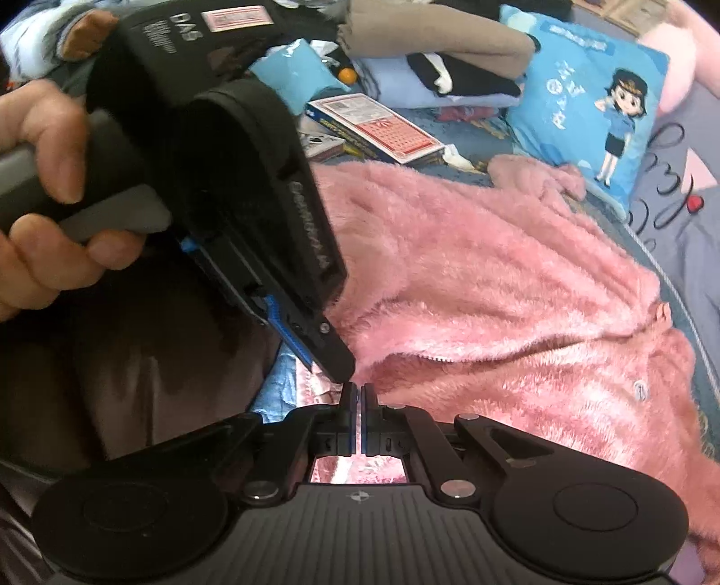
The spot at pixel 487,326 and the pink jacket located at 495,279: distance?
0.053 m.

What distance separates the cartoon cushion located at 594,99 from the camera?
0.426 m.

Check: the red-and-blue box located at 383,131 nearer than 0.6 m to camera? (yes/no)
Yes.

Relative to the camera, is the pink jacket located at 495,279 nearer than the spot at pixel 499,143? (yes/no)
Yes.

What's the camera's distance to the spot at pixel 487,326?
0.242 m.

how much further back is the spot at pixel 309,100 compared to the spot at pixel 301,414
0.316 m.

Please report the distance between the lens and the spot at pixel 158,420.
0.128 m.

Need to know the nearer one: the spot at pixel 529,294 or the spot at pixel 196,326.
The spot at pixel 196,326.

